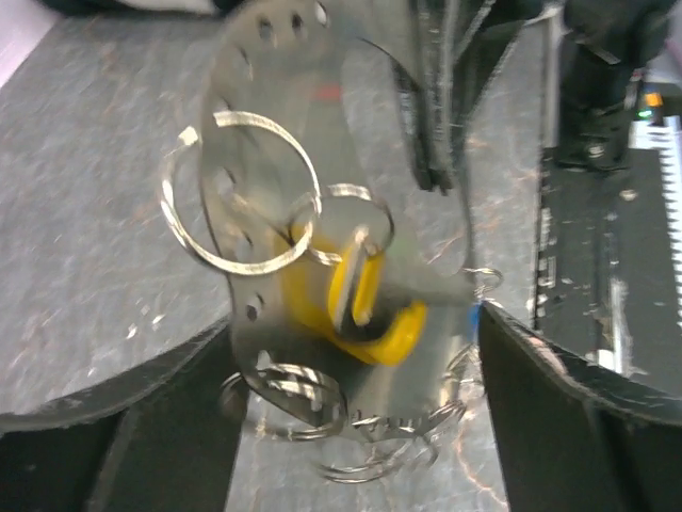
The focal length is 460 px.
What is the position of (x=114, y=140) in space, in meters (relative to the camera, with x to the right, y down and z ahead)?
(-0.268, -0.137, 0.563)

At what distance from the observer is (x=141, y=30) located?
66.9 cm

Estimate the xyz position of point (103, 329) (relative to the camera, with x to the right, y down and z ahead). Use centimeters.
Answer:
(-21.8, 6.8, 43.8)

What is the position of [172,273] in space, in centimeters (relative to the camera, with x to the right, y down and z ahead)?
(-16.2, 1.7, 45.6)

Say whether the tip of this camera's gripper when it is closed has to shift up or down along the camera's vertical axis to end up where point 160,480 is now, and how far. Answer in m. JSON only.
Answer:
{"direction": "down", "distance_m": 0.021}

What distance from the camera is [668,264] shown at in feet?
1.239

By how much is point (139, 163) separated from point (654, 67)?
1.946ft

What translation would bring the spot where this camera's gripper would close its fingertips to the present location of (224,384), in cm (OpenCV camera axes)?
(-3.8, 1.4, -3.0)

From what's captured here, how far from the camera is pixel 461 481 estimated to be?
32.7 centimetres

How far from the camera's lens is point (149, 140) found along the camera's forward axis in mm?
554

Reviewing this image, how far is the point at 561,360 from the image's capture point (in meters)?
0.096

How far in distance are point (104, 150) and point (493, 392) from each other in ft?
1.836

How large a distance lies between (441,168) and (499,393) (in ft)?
0.222

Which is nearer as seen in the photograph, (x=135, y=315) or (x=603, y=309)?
(x=603, y=309)

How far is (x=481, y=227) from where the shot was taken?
16.82 inches

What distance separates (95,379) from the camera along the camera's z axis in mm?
413

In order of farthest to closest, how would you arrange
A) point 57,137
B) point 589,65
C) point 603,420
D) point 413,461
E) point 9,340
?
point 57,137, point 9,340, point 589,65, point 413,461, point 603,420

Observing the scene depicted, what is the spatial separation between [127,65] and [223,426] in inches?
25.54

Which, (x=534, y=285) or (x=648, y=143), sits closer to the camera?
(x=534, y=285)

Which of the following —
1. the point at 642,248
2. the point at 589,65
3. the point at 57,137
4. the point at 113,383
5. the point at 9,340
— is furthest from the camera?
the point at 57,137

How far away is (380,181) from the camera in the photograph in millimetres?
471

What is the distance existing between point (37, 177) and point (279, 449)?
43.0cm

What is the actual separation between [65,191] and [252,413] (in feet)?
1.136

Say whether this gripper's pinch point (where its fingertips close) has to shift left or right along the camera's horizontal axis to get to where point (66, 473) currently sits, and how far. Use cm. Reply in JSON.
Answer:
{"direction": "left", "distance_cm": 4.2}

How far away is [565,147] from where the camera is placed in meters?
0.449

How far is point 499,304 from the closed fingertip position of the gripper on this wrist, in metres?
0.271

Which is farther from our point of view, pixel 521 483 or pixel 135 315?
pixel 135 315
